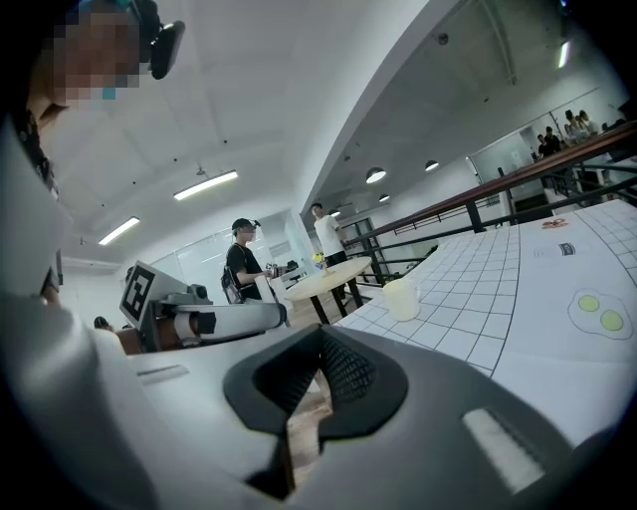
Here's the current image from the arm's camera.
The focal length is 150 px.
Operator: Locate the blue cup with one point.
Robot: This photo doesn't show any blue cup.
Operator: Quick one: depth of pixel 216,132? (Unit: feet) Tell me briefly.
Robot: Estimated at 6.5 feet.
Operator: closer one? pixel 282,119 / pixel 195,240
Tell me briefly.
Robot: Going with pixel 282,119.
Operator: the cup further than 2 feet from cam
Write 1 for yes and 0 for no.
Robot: 0
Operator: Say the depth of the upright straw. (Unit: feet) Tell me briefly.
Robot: I can't answer that: there isn't an upright straw in the photo.
